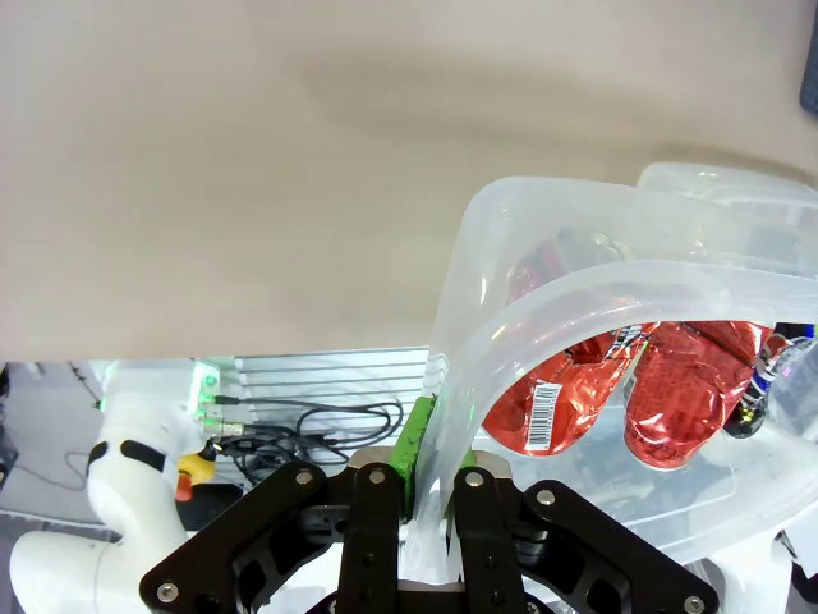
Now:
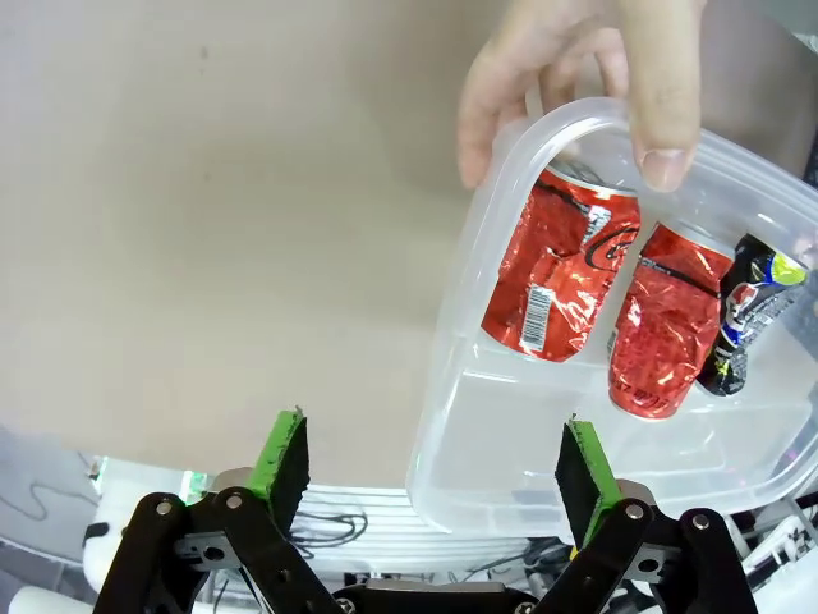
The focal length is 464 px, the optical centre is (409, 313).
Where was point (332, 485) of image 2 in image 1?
[353, 347]
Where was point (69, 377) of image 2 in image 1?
[43, 266]
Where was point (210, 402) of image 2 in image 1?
[196, 256]
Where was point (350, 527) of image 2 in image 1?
[385, 420]
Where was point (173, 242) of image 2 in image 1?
[133, 62]
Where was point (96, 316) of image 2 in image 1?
[60, 178]
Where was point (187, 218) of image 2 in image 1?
[146, 30]
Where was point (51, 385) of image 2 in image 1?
[27, 283]
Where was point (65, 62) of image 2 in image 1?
out of view
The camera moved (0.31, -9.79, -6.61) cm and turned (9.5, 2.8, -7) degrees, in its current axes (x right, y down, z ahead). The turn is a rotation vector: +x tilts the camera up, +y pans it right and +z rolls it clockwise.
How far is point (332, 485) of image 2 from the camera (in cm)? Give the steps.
Match in image 1: (353, 347)
Lens distortion: too large to triangulate
Depth: about 50.1 cm
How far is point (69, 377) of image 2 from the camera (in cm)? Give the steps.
Match in image 1: (43, 266)
Lens distortion: too large to triangulate
Depth: about 38.9 cm
